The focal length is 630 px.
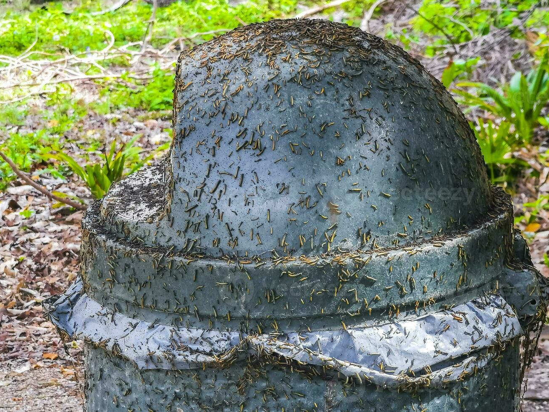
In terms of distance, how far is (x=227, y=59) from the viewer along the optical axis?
5.95ft

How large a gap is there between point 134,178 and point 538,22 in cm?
553

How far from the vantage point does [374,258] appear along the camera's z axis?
1.61 metres

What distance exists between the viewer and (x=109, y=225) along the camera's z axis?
189 centimetres

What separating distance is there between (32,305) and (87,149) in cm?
207

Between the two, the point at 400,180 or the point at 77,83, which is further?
the point at 77,83

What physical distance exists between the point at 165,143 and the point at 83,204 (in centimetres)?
136

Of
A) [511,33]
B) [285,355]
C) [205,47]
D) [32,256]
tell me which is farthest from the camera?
[511,33]

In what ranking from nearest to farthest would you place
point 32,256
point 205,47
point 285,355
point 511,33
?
point 285,355, point 205,47, point 32,256, point 511,33

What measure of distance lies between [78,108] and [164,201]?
5.20m

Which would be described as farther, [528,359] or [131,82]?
[131,82]

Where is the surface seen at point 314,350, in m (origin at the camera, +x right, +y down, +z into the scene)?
(0.10, 0.37, 1.59)

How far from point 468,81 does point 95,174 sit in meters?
3.70

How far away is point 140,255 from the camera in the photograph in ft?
5.61

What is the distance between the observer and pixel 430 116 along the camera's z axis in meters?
1.80

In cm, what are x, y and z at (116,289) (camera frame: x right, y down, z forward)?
(-45, 24, 179)

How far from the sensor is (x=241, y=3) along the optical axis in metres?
9.38

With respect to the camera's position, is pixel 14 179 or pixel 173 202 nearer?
pixel 173 202

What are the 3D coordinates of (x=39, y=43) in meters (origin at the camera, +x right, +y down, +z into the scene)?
(-3.18, -2.20, 8.57)

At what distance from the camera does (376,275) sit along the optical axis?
1.62m

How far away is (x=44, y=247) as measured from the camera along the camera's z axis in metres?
4.64

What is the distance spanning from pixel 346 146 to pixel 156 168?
36.8 inches

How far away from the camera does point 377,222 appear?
65.1 inches
